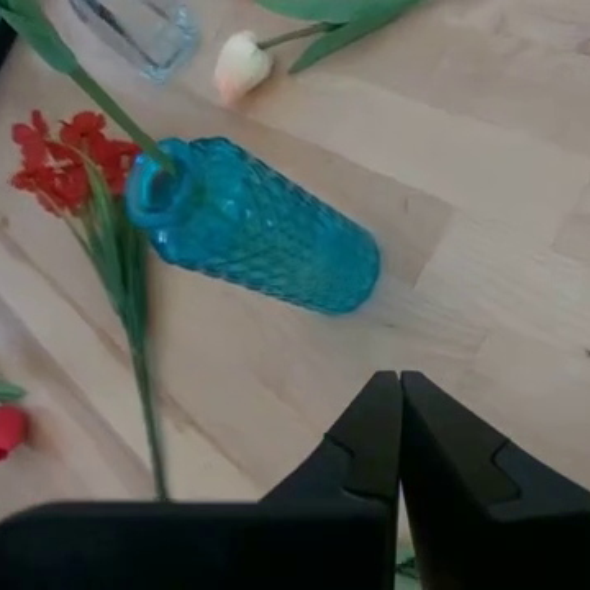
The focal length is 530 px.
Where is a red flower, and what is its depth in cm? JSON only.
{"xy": [0, 426], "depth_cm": 39.9}
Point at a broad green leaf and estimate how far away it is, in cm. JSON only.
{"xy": [336, 38], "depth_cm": 33.5}
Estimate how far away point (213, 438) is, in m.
0.326
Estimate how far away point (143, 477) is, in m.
0.348
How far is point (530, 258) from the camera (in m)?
0.254
